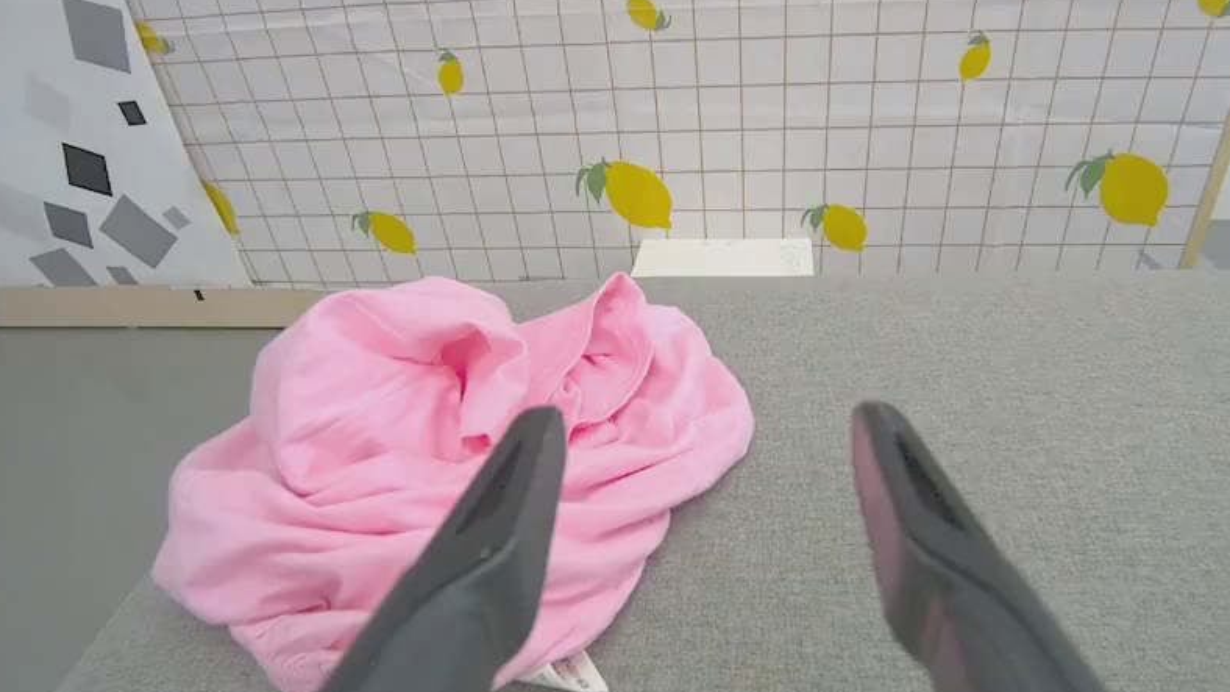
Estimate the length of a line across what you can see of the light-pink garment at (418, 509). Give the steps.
True size ≈ 20.2 cm
Edges: (278, 686), (583, 301)
Size in pixels = √((583 - 278)² + (686 - 301)²) = 491 px
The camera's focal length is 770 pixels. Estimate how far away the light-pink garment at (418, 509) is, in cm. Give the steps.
Distance = focal length · true size / size in pixels = 770 · 20.2 / 491 = 31.7 cm
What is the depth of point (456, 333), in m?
0.292
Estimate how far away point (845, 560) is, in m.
0.275
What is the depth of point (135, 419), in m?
1.024
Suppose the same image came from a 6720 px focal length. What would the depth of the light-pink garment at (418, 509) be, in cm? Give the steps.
Distance = focal length · true size / size in pixels = 6720 · 20.2 / 491 = 276.5 cm
